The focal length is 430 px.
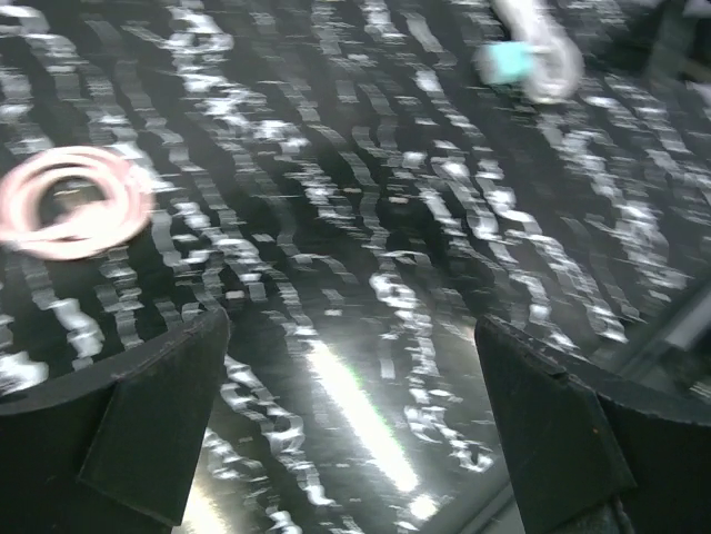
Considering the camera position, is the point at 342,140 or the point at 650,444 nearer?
the point at 650,444

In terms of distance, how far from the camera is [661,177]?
54.5 cm

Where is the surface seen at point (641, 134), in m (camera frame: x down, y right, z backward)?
(-0.178, 0.369, -0.556)

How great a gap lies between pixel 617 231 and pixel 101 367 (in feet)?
1.816

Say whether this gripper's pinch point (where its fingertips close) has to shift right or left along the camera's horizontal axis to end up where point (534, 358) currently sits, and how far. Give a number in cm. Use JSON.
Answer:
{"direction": "right", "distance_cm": 4.5}

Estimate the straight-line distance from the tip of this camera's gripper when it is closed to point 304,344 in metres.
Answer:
0.249

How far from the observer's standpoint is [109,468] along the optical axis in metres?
0.080

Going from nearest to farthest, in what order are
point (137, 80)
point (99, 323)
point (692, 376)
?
point (99, 323)
point (137, 80)
point (692, 376)

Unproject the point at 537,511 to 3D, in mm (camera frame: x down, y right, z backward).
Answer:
(57, 43, -101)

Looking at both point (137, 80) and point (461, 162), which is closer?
point (137, 80)

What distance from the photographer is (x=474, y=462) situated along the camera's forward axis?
399 mm

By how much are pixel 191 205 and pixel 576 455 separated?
14.99 inches

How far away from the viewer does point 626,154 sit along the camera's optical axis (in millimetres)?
541

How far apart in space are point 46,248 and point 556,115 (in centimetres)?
55.8

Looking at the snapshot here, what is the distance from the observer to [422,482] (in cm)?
38.4

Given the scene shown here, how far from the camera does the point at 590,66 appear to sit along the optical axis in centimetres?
56.6

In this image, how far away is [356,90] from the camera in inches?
18.52

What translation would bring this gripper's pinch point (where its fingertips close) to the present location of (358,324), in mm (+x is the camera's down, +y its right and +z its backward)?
(30, 3, -256)

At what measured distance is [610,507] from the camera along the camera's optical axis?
74 millimetres

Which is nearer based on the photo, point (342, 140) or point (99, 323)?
point (99, 323)

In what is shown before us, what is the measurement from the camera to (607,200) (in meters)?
0.514

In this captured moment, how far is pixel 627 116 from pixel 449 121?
259 millimetres

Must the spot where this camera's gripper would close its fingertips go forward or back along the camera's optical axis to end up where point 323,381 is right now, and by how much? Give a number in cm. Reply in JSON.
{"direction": "forward", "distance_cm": 23.6}

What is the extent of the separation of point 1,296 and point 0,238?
0.047m

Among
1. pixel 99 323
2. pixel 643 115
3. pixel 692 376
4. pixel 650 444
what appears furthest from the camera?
pixel 643 115

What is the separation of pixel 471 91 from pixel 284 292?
1.066 ft

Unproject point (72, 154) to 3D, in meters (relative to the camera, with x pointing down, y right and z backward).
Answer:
(-0.103, -0.251, -0.377)
